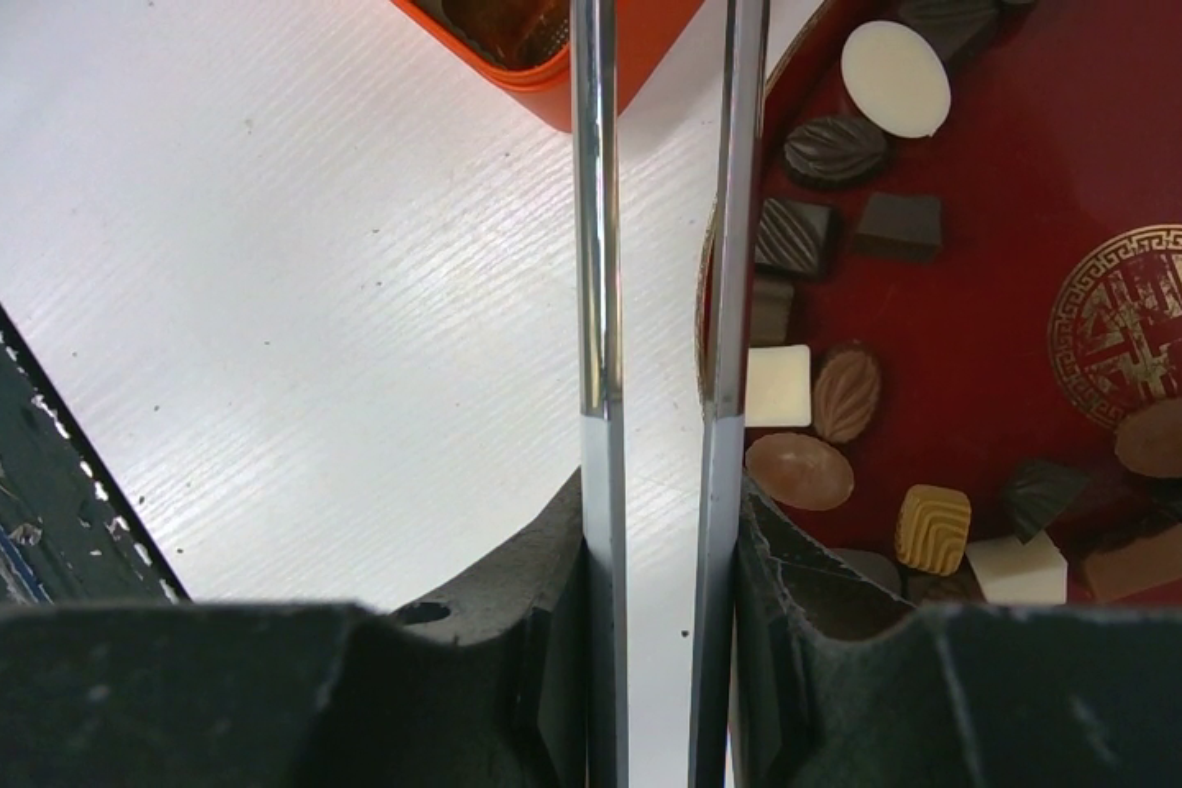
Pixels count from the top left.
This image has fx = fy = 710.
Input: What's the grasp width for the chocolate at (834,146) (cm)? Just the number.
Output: 2.3
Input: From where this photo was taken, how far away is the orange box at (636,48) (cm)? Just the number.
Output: 23.4
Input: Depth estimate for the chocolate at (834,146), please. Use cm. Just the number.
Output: 22.9
